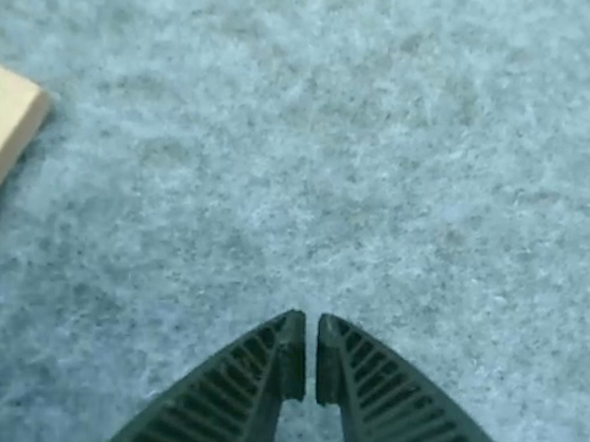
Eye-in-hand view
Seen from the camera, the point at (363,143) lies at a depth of 146 millimeters.
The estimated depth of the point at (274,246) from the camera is 139 millimeters.
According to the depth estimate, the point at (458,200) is 145 millimeters from the camera.
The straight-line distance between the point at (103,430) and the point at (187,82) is 86 millimeters.
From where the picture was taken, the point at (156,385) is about 131 millimeters away.
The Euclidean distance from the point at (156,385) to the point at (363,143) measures 79 millimeters.
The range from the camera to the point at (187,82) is 145 millimeters.
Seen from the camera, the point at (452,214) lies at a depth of 144 millimeters.
